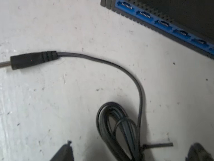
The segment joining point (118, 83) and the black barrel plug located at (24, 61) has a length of 6.2 cm.
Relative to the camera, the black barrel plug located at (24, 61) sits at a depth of 12.9 cm.
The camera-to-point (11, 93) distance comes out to 12.9 cm.
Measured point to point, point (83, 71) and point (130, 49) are 3.6 cm apart.
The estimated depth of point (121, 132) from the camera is 13.0 cm.
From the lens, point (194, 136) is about 13.2 cm away.
